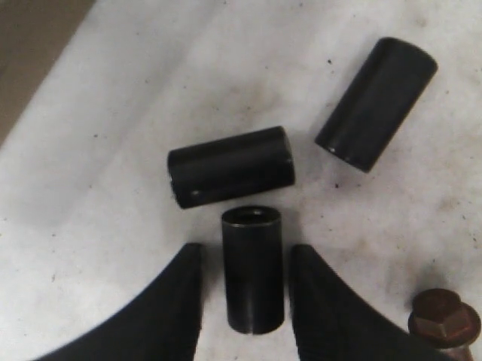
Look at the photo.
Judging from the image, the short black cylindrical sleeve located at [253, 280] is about 37 mm long.
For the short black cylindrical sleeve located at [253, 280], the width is 17 mm.
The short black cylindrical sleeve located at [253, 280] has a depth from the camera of 107 mm.
